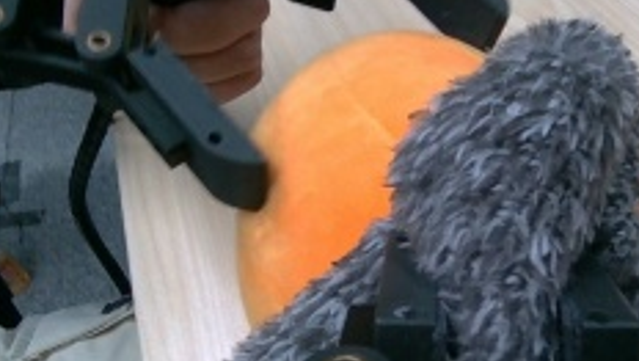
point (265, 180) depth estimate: 13.5 centimetres
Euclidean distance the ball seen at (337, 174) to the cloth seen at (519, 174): 5.2 centimetres
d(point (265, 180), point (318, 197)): 1.7 centimetres
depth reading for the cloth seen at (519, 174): 7.6 centimetres
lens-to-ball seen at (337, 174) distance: 12.3 centimetres
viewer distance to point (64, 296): 123.7 centimetres
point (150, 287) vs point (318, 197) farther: point (150, 287)
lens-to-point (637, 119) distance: 8.2 centimetres
